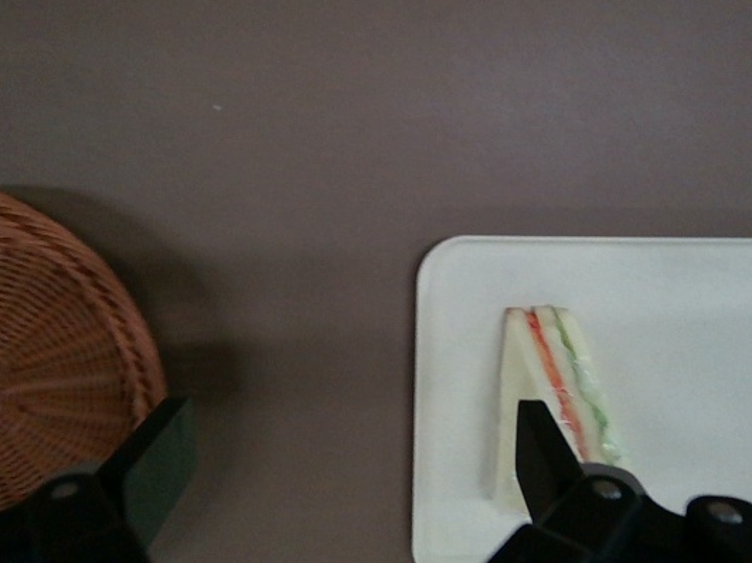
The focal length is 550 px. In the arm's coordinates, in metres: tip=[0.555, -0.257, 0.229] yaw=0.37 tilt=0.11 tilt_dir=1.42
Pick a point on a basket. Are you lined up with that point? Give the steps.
Basket: at (51, 364)
Going straight down, the gripper lands at: (364, 281)
Gap right in the picture ≈ -0.209 m
Gap up in the picture ≈ -0.050 m
Picture right, in the arm's axes = (cos(yaw), sin(yaw)) = (cos(0.37), sin(0.37)) = (0.932, 0.362)
Picture up, in the arm's axes = (-sin(yaw), cos(yaw)) = (-0.362, 0.932)
Move = gap right × picture right + gap up × picture up = -0.209 × (0.932, 0.362) + (-0.050) × (-0.362, 0.932) = (-0.177, -0.122) m
Target = tip + move = (0.555, -0.257) + (-0.177, -0.122) = (0.378, -0.379) m
Distance to move = √((-0.177)² + (-0.122)²) = 0.215 m
Lined up (within 0.02 m)? 0.215 ≥ 0.02, so no
